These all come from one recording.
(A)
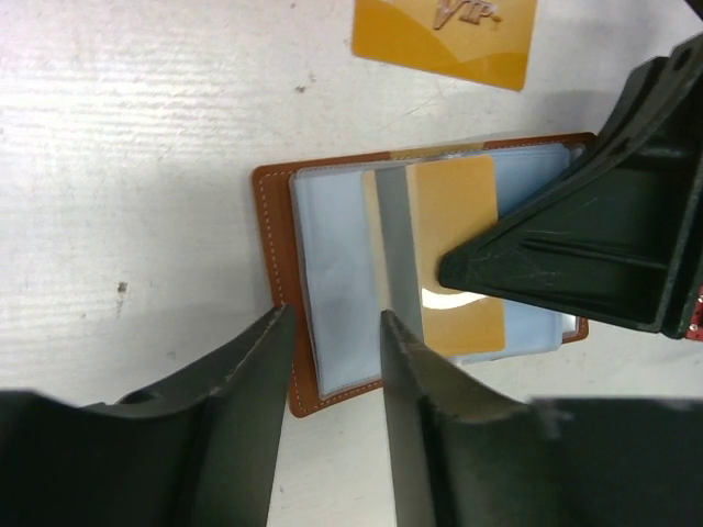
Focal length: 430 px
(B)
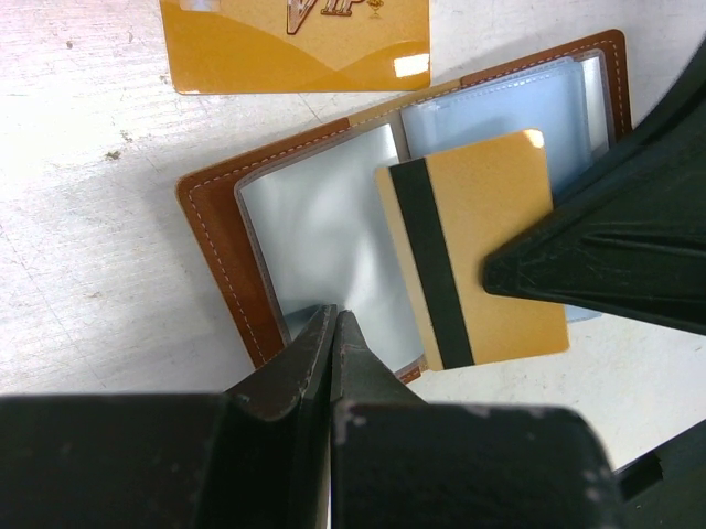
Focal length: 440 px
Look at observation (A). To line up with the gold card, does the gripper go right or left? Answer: right
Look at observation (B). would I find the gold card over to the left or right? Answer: left
